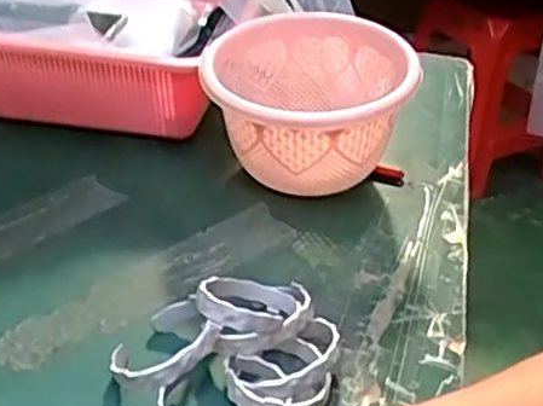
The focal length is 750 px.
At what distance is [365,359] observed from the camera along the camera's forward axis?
39.6 cm

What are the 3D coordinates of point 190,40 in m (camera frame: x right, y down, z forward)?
(-0.070, -0.141, 0.652)

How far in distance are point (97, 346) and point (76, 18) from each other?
0.810ft

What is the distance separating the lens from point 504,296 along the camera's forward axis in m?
1.553

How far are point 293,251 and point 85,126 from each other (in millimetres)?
219

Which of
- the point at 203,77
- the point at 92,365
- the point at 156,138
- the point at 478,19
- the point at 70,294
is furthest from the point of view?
the point at 478,19

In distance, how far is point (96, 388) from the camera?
373 mm

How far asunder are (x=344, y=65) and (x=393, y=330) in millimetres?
235

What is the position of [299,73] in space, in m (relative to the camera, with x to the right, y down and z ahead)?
(0.022, -0.103, 0.590)

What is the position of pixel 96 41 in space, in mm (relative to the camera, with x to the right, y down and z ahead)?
(-124, -114, 534)

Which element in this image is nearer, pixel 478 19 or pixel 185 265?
pixel 185 265

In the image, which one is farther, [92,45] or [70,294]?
[92,45]

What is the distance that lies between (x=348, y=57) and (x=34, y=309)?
29.3cm

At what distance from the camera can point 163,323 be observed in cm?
40.7

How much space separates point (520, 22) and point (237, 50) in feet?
4.167

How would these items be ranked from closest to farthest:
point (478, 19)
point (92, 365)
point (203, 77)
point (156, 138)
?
point (92, 365) → point (203, 77) → point (156, 138) → point (478, 19)

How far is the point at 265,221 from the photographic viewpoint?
50.3cm

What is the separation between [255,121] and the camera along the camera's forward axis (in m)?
0.470

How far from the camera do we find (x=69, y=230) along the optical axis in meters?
0.491

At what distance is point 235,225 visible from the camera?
50.0 cm

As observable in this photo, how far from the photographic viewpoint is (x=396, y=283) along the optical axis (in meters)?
0.456

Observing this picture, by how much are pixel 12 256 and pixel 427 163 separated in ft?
1.030

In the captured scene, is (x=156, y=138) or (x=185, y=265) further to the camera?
(x=156, y=138)
